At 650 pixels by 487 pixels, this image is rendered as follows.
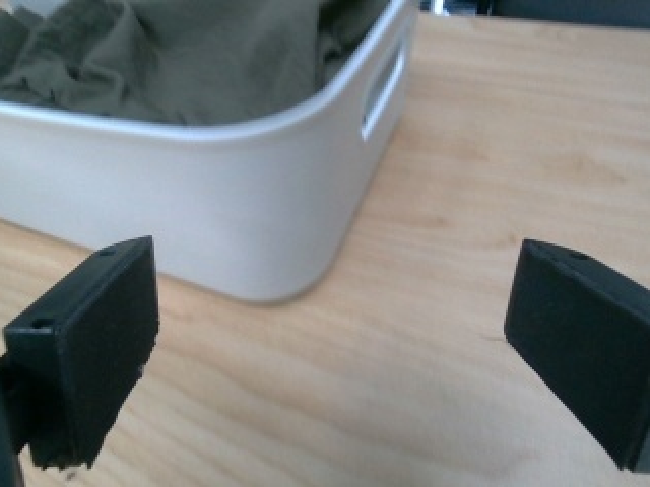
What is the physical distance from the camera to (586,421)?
79 mm

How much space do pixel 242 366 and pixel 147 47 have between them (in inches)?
8.80

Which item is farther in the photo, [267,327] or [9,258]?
[9,258]

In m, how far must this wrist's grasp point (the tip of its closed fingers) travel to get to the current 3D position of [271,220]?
0.041

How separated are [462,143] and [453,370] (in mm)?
144

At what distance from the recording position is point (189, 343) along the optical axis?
0.178 m

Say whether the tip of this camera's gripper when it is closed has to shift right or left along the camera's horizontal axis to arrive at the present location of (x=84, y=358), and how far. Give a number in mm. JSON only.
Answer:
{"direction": "left", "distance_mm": 36}

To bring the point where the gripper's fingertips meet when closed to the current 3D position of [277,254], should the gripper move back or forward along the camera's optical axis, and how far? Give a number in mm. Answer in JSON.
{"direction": "forward", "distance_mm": 50}

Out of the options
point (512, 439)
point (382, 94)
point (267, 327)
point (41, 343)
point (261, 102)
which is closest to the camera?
point (41, 343)

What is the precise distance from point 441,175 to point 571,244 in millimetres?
71

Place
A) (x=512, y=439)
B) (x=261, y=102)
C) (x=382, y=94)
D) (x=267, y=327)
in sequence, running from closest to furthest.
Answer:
(x=512, y=439) → (x=267, y=327) → (x=382, y=94) → (x=261, y=102)

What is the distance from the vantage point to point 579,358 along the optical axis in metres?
0.080

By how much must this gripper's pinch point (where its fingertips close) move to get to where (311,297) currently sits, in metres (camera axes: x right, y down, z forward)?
(-0.005, 0.017, 0.080)

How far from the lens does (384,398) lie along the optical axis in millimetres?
163

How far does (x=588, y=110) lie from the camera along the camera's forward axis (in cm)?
28.3

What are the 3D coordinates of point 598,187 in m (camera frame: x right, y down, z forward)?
(0.139, -0.029, 0.236)

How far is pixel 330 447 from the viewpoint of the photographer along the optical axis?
0.499ft

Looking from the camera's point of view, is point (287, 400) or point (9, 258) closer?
point (287, 400)

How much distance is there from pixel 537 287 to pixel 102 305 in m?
0.080

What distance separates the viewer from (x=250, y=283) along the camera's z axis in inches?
6.93

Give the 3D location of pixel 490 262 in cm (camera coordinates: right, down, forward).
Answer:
(7.4, 0.9, 20.5)

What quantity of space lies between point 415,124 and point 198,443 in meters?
0.215

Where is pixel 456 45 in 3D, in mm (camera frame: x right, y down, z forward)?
(100, -152, 347)

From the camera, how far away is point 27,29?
25.5 cm

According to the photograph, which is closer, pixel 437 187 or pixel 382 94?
pixel 382 94

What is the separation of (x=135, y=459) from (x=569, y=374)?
0.138 metres

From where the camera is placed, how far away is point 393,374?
16.9 cm
